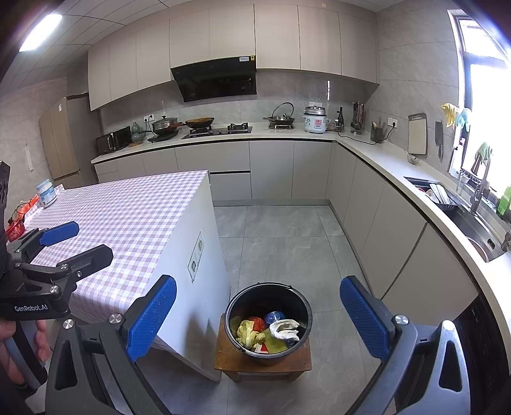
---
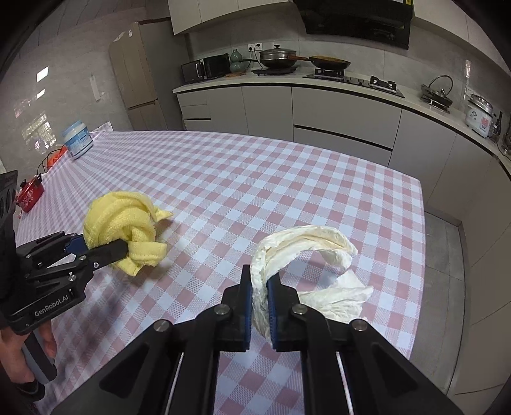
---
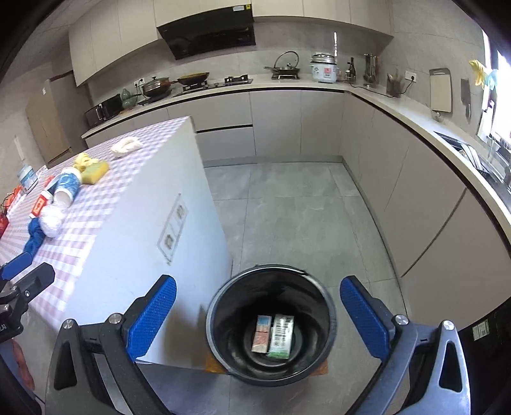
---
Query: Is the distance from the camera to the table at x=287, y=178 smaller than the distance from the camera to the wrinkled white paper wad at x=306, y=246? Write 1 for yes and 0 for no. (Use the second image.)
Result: 0
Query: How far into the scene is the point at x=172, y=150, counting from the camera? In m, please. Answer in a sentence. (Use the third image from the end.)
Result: Measured from the camera, the point at x=172, y=150 is 1.79 m away.
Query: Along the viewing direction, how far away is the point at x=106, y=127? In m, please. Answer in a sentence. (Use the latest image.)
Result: The distance from the camera to the point at x=106, y=127 is 1.50 m.
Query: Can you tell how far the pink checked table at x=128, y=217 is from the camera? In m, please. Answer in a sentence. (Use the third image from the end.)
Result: The pink checked table at x=128, y=217 has a depth from the camera of 0.54 m.
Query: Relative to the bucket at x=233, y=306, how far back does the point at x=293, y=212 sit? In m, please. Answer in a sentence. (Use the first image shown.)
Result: From the camera, the point at x=293, y=212 is more distant than the bucket at x=233, y=306 by 1.55 m.
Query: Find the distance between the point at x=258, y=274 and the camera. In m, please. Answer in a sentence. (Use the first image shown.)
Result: The point at x=258, y=274 sits 1.42 m from the camera.
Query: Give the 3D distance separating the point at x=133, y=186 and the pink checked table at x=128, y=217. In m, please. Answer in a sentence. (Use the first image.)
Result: A string stretched from the point at x=133, y=186 to the pink checked table at x=128, y=217 would measure 0.29 m.
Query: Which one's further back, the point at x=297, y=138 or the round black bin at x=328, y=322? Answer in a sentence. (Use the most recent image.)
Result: When the point at x=297, y=138 and the round black bin at x=328, y=322 are compared by camera distance, the farther is the point at x=297, y=138.
